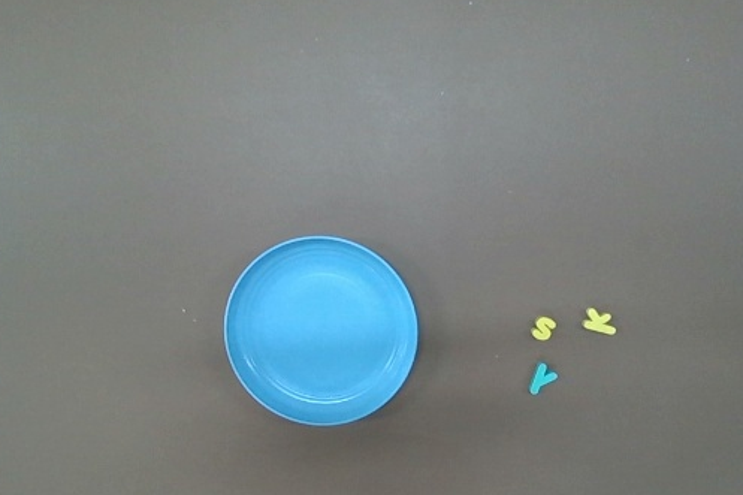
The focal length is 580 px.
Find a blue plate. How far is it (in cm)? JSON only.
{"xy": [320, 332], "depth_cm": 61.1}
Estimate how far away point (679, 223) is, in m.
0.578
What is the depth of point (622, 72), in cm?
55.3
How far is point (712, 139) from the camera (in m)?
0.561
